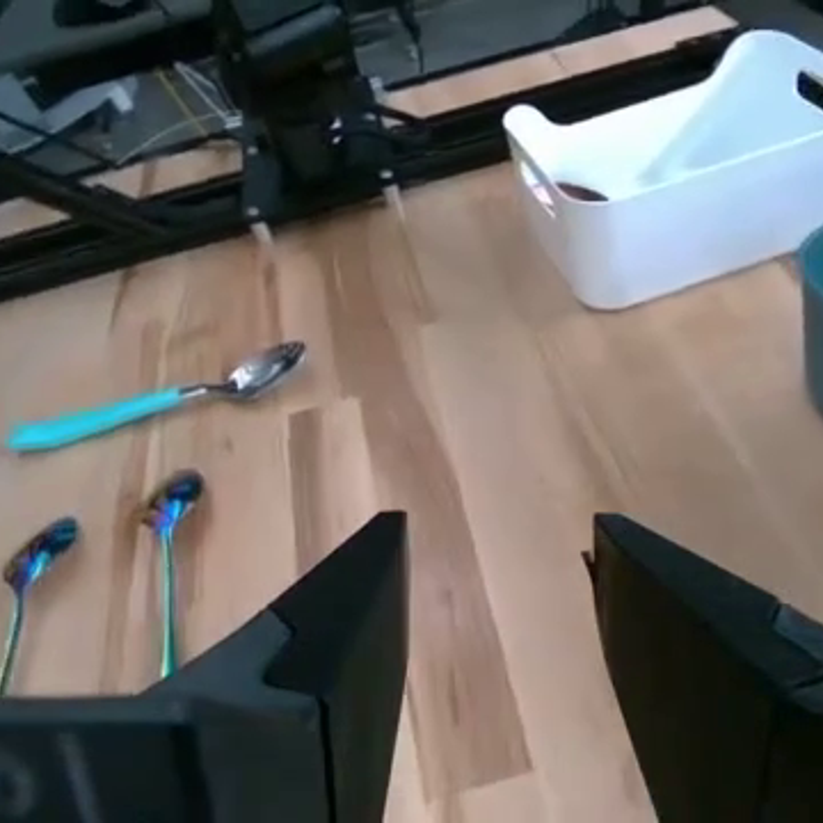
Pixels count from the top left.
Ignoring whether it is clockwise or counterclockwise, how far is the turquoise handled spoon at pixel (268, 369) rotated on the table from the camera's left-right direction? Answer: 12 degrees
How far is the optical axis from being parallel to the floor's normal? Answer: 45 degrees
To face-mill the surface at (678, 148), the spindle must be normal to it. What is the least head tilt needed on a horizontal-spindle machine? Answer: 17 degrees
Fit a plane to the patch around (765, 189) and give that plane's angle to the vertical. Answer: 3 degrees
